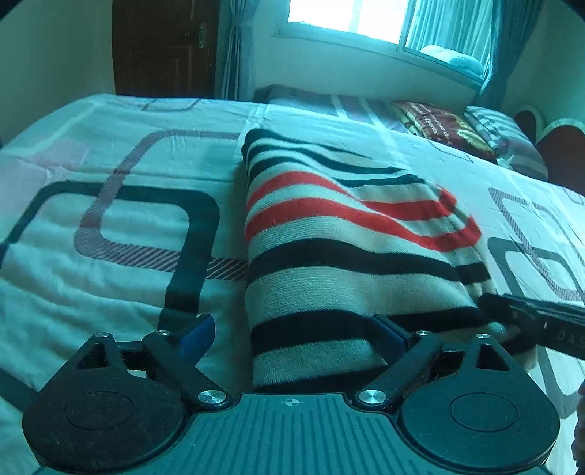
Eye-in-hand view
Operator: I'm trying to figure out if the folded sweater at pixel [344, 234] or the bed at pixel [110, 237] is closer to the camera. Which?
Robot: folded sweater
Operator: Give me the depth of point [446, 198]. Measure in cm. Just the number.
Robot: 24.6
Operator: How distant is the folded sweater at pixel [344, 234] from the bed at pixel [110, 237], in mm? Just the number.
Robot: 213
